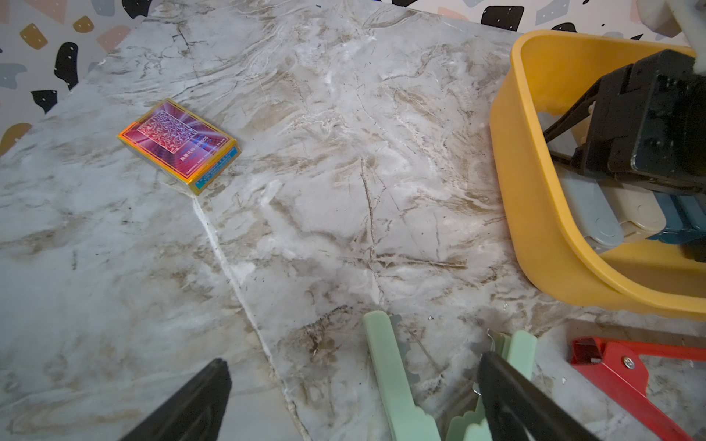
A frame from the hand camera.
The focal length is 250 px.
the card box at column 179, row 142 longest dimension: 9.1 cm.
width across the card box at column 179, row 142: 5.9 cm.
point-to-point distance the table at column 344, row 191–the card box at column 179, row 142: 15.6 cm.
